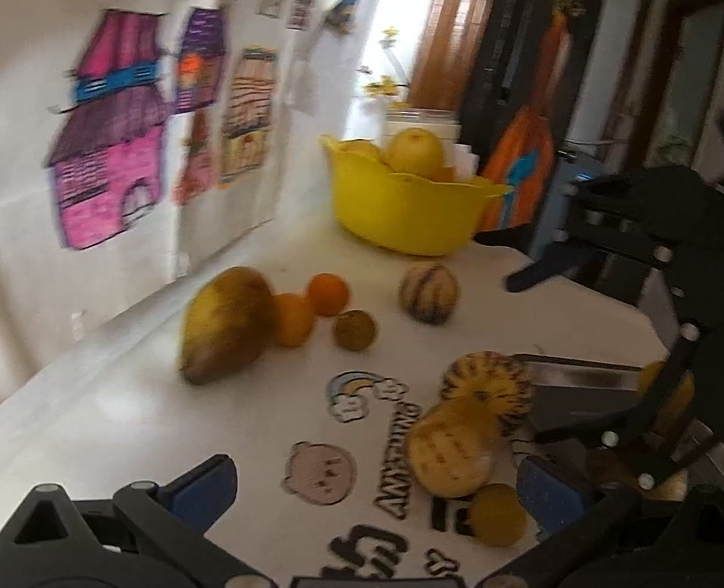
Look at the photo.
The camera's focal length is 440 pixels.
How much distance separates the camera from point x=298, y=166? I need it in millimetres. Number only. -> 444
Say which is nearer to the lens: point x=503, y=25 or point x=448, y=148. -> point x=448, y=148
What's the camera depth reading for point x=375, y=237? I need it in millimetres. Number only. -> 458
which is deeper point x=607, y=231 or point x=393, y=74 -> point x=393, y=74
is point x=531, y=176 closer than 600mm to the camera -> no
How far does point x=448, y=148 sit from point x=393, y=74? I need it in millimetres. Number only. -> 136
